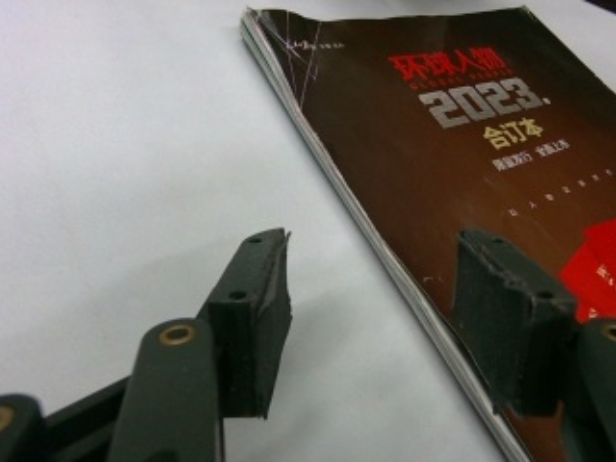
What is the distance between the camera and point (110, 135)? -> Depth: 6.0 in.
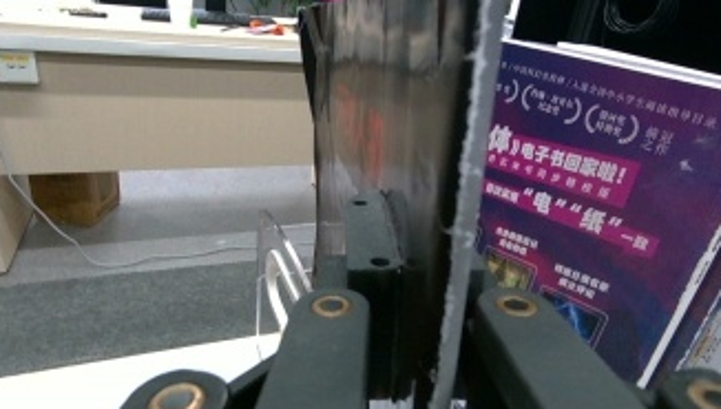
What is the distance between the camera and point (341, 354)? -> Depth: 2.4 in.
